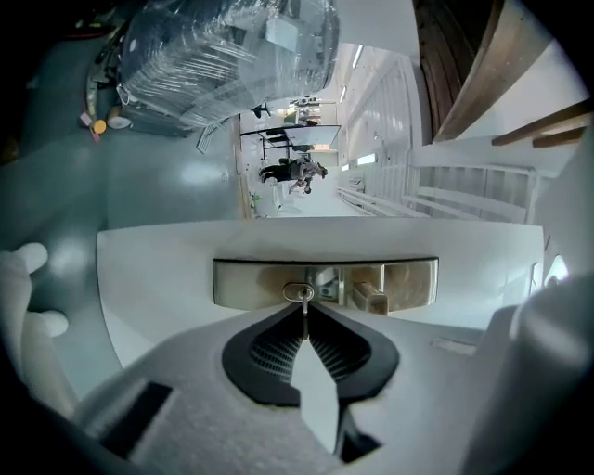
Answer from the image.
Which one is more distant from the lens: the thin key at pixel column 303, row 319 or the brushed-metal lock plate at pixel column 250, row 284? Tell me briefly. The brushed-metal lock plate sits farther back.
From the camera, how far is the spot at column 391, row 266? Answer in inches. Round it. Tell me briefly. The depth is 6 inches.
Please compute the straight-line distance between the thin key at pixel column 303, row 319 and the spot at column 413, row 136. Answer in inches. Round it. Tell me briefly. Around 94 inches, point to point.
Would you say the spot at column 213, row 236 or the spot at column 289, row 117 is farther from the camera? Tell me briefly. It's the spot at column 289, row 117.
